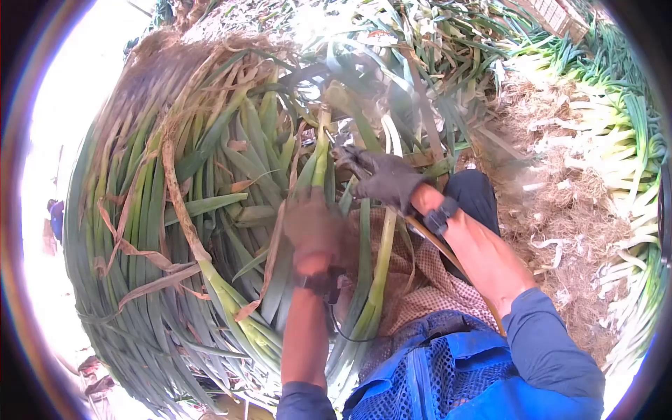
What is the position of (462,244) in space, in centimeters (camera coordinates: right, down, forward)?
(15.8, 4.4, 27.2)

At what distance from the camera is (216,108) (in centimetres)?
34.6

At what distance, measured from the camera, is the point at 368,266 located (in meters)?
0.395

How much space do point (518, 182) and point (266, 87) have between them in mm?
776

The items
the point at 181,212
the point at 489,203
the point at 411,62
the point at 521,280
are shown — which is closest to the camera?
the point at 521,280

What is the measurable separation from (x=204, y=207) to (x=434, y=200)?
15.19 inches

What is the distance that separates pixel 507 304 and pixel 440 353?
11.7cm

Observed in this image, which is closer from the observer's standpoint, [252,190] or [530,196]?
[252,190]

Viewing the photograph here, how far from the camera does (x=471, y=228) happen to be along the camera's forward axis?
26.3 cm

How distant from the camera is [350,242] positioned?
1.348 ft

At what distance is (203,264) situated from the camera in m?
0.298

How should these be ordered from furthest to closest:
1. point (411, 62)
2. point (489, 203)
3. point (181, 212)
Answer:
1. point (411, 62)
2. point (489, 203)
3. point (181, 212)

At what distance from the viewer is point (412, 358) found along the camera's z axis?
0.210m

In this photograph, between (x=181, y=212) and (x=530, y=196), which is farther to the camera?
(x=530, y=196)

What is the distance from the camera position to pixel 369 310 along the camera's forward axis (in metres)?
0.392

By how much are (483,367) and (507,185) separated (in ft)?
1.878

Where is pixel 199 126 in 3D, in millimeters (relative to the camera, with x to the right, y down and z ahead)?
(-296, -169, 316)

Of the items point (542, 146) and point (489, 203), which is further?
point (542, 146)

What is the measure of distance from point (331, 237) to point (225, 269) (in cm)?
22.2

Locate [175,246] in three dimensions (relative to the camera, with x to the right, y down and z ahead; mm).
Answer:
(-328, 62, 299)

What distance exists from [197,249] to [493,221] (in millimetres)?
566

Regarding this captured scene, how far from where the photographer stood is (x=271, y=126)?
0.414m

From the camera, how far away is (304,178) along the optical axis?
438mm
